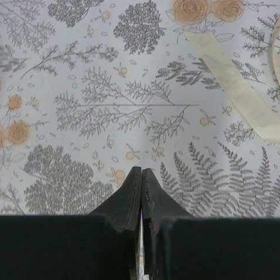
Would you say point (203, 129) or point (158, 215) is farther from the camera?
point (203, 129)

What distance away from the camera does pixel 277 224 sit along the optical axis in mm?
33

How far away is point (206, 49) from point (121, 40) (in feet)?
0.316

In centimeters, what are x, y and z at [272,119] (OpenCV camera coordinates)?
(12.9, -2.0, 24.3)

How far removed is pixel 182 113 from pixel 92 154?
4.38 inches

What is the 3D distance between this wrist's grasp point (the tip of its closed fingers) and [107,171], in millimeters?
142

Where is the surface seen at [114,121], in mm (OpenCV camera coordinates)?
(-29, -21, 287)

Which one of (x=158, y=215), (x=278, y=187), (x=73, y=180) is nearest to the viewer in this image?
(x=158, y=215)

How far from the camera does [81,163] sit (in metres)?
0.293

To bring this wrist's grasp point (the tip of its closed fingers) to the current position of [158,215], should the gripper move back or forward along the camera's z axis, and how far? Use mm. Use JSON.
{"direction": "back", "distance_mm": 70}

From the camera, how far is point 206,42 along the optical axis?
0.883ft

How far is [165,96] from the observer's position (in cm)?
27.5

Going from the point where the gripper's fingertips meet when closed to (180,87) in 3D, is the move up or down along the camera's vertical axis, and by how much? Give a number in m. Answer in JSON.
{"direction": "up", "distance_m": 0.077}

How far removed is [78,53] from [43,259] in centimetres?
30.2

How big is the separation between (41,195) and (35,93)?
12.5 cm

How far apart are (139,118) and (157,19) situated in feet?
0.372

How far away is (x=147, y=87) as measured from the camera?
0.920ft

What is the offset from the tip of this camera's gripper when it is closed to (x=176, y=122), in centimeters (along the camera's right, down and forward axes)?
(3.7, -3.8, 12.2)

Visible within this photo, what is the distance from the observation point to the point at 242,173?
253 mm

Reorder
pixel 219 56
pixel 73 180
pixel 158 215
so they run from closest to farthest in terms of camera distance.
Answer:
pixel 158 215, pixel 219 56, pixel 73 180

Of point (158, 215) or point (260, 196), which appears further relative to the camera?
point (260, 196)

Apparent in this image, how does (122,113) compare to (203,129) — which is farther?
(122,113)

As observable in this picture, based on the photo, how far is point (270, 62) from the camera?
253 mm

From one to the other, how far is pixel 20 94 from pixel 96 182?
0.148 m

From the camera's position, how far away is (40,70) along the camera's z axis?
12.31 inches

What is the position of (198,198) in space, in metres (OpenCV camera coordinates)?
(0.060, 0.060, 0.261)

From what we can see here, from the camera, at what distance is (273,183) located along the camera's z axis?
246mm
